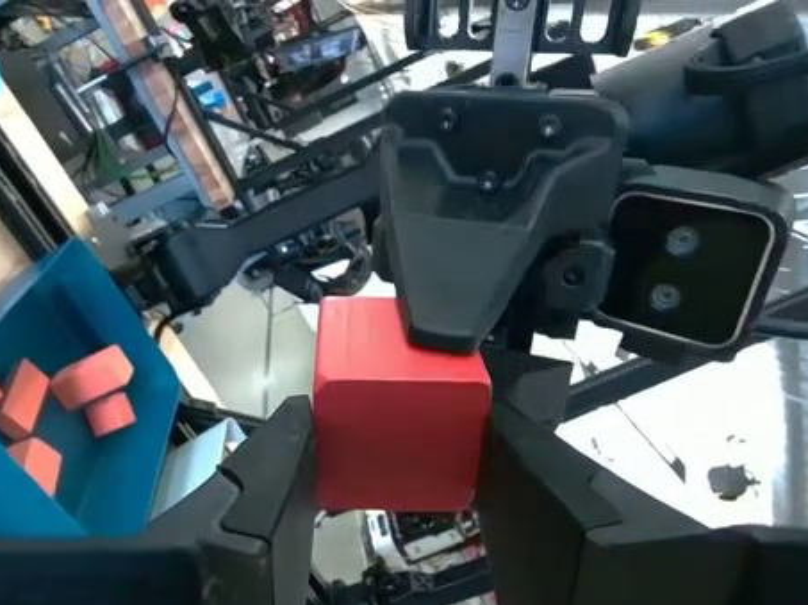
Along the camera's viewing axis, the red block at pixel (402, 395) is 9.3 centimeters out.
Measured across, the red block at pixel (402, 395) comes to 2.8 centimeters.
